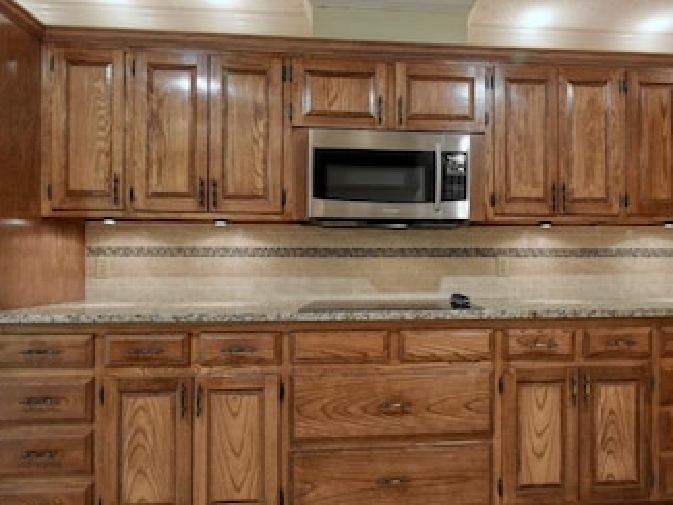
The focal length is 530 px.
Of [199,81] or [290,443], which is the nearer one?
[290,443]

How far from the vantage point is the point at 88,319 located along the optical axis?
2.37 metres

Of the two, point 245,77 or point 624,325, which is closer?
point 624,325

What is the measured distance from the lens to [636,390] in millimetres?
2282

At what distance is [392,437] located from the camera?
231 cm

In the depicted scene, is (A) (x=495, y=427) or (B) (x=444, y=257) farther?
(B) (x=444, y=257)

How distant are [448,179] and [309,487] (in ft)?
5.15

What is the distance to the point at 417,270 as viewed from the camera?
302 cm

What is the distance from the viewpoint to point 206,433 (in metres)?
2.34

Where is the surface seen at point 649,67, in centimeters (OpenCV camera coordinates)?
(168, -99, 263)

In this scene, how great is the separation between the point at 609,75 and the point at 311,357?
210 centimetres

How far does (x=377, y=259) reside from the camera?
303 centimetres

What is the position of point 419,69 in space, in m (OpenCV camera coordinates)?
(0.44, -0.93, 2.70)

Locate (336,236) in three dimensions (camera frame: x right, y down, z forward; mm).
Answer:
(28, -85, 3047)

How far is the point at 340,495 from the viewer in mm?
2303

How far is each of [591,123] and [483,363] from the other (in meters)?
1.41

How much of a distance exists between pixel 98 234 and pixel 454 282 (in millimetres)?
1981

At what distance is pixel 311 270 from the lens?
304cm

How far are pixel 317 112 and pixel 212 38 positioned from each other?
2.00 ft

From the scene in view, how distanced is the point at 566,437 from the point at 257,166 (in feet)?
6.45

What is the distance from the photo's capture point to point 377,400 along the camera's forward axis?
232cm
